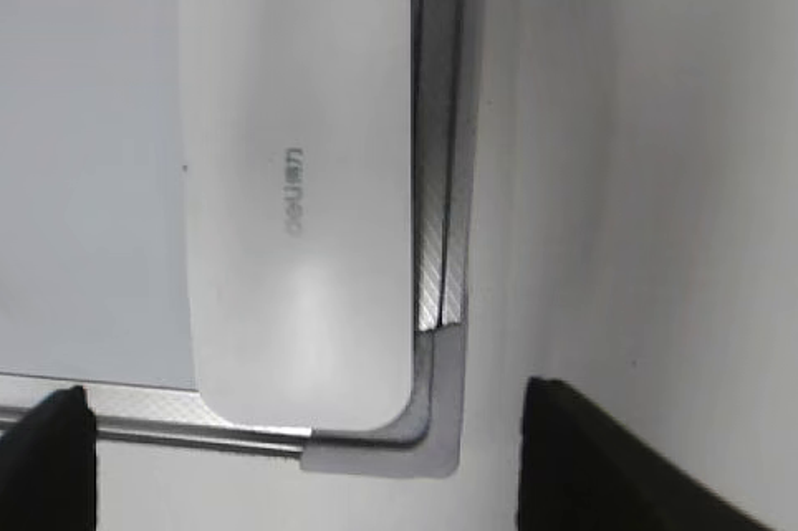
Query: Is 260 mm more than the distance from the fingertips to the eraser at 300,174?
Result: yep
